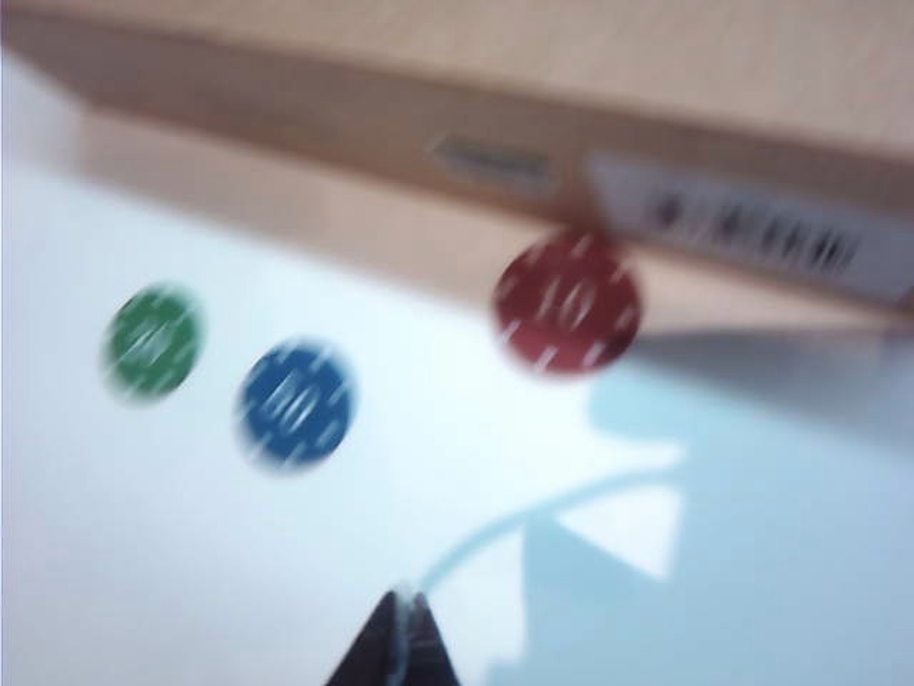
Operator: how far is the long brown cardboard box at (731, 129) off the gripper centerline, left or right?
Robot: 4.7 cm right.
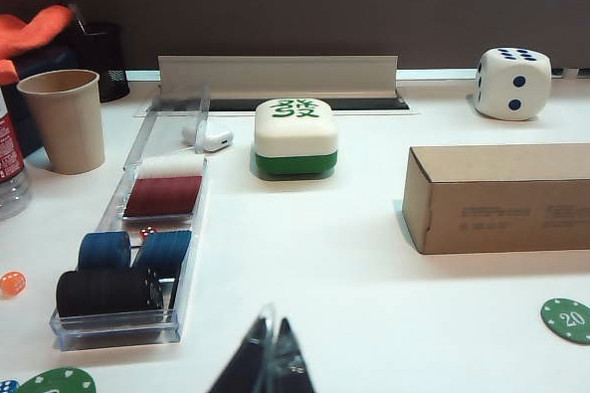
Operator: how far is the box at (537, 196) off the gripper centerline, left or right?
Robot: 17.9 cm right.
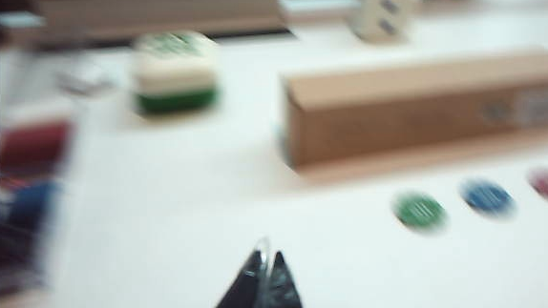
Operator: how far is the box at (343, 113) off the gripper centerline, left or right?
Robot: 3.7 cm right.
